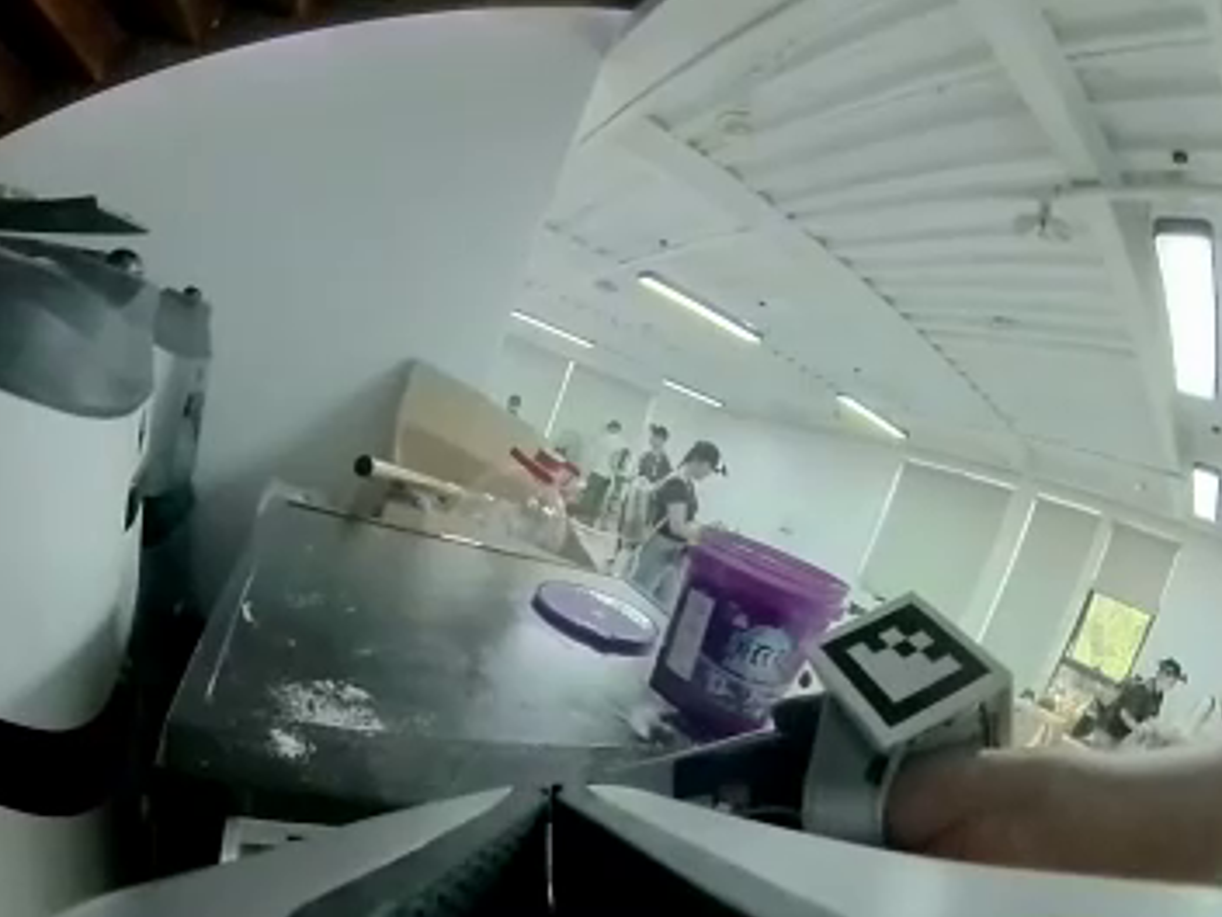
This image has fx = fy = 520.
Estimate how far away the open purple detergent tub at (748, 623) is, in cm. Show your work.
True size ≈ 13.0 cm
Edge pixels: (671, 613), (798, 670)
Size in the image = √((798 - 671)² + (670 - 613)²) = 139 px
Depth = focal length × true size / size in the image = 520 × 13.0 / 139 = 48.6 cm
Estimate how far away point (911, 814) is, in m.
0.148
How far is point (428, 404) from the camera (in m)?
1.489
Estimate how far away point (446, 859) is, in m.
0.078
